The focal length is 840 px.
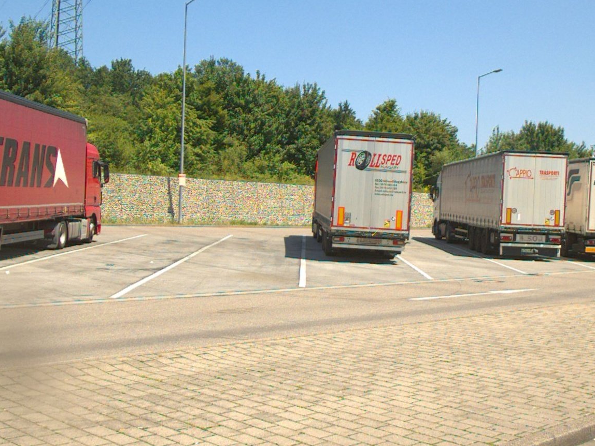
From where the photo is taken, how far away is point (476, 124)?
68.5 metres

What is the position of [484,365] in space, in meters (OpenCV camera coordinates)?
(1.87, 1.36, 8.34)

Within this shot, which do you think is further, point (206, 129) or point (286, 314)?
point (206, 129)

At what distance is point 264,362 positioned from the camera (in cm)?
795

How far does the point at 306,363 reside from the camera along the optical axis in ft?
26.4

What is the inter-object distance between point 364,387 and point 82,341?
14.0 ft

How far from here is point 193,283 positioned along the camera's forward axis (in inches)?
727

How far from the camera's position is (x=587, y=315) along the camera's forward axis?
41.1ft

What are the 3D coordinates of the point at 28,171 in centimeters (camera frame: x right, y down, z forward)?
(-713, -129, 2238)

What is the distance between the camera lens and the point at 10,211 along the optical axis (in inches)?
839

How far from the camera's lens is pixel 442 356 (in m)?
8.63

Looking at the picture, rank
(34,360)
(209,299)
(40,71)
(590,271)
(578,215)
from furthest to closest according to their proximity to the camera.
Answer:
(40,71) > (578,215) > (590,271) > (209,299) > (34,360)

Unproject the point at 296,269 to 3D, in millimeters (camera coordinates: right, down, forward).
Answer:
(-25, 1219, 23260)

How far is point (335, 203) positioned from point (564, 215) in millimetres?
10441

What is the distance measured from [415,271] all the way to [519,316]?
39.9 feet

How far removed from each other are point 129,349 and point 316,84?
5531 cm

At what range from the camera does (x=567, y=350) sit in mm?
9222

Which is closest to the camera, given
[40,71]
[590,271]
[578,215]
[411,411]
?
[411,411]

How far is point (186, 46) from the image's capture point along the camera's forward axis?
48.0 meters

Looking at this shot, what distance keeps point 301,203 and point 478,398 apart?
49.1m

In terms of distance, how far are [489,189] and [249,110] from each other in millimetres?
26809

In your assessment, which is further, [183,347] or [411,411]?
[183,347]

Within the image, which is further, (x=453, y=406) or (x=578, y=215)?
(x=578, y=215)
